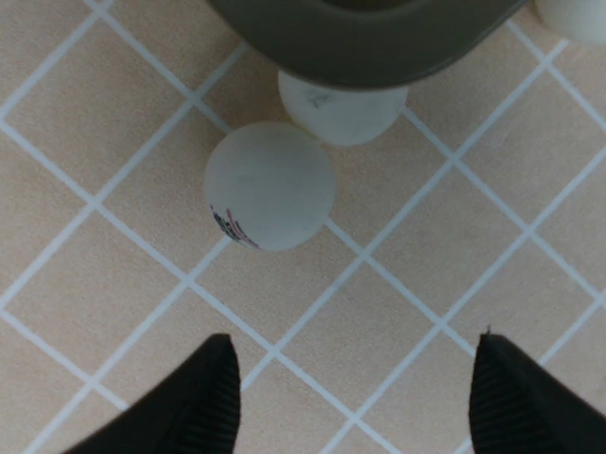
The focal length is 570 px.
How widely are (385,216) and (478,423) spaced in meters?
0.100

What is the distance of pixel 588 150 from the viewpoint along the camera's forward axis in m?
0.203

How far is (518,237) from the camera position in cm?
20.4

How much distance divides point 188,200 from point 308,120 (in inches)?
2.12

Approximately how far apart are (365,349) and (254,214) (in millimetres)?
74

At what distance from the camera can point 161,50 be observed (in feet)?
0.627

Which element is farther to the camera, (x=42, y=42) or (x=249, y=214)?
(x=42, y=42)

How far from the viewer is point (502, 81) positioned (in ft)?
0.652

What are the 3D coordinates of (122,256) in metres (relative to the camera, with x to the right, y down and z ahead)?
(-0.060, 0.010, 0.197)

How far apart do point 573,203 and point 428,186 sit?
0.055 metres

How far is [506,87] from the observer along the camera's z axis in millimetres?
199

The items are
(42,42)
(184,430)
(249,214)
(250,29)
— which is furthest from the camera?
(42,42)

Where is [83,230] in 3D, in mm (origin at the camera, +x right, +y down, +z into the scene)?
(-72, 1, 195)

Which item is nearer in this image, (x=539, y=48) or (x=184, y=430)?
(x=184, y=430)

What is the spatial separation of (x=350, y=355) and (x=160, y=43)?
0.125m

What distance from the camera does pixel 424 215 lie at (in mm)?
201

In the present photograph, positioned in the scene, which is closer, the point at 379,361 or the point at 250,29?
the point at 250,29

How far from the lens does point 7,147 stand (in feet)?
0.627

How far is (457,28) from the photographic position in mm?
108

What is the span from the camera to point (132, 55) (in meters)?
0.191

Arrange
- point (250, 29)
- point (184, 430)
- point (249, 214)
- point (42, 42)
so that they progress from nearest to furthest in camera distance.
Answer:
1. point (184, 430)
2. point (250, 29)
3. point (249, 214)
4. point (42, 42)

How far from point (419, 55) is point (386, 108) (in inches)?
2.34

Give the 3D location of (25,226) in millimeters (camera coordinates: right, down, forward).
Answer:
(-90, 0, 194)
